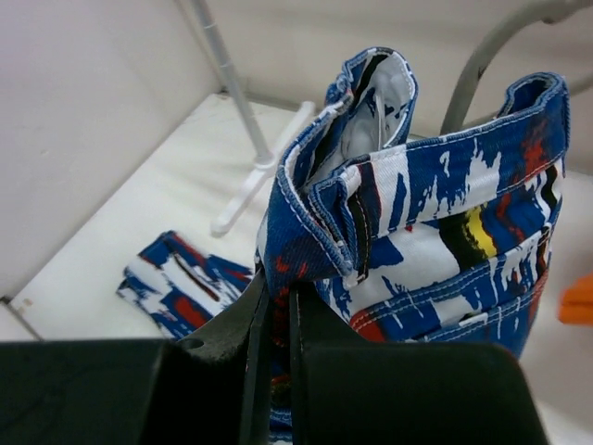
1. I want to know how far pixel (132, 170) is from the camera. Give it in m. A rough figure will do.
0.91 metres
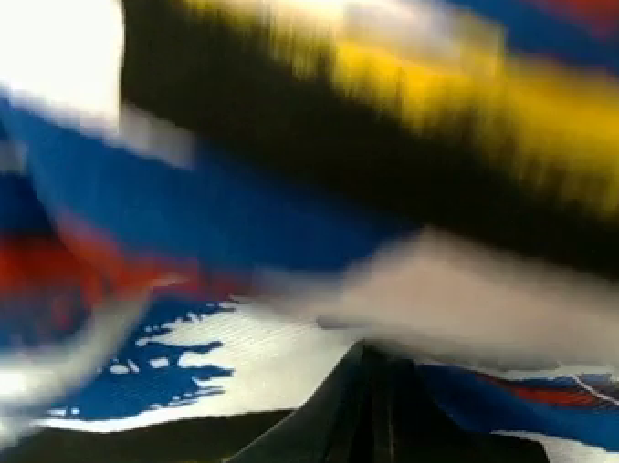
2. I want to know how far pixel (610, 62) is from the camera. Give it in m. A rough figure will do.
0.10 metres
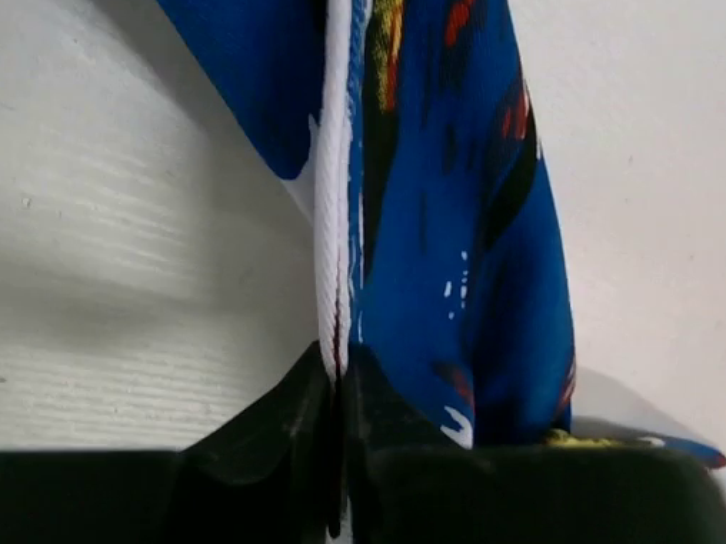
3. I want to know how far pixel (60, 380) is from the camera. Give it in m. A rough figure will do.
0.14 metres
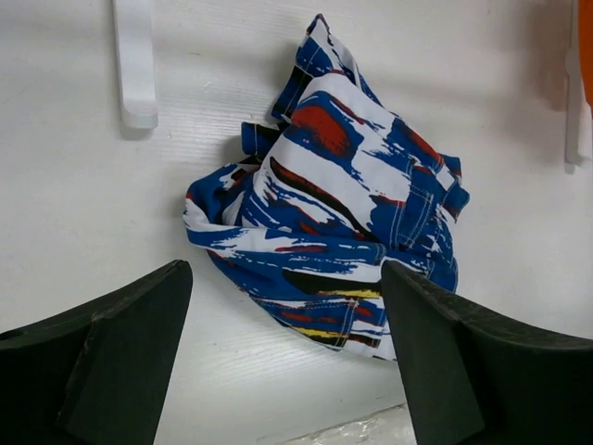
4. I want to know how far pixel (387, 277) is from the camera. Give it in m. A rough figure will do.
0.14 metres
